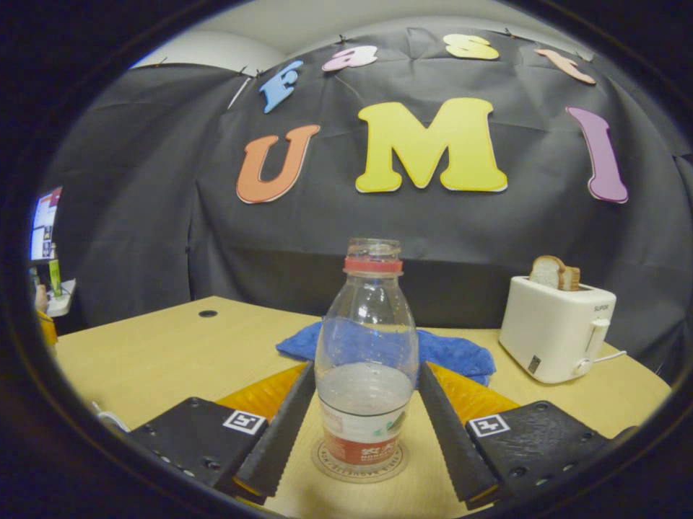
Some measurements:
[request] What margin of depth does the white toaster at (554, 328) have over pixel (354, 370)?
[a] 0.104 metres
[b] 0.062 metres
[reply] a
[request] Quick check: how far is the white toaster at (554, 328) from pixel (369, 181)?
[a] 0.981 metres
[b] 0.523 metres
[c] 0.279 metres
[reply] b
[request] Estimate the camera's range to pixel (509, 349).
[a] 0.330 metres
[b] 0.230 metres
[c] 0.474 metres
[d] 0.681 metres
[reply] a
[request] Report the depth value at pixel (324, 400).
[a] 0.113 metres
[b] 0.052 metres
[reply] a
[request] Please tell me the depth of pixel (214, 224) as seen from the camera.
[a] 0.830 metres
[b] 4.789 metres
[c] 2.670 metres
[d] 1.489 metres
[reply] a
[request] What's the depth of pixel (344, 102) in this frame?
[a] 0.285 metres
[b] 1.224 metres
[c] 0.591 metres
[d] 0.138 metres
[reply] c
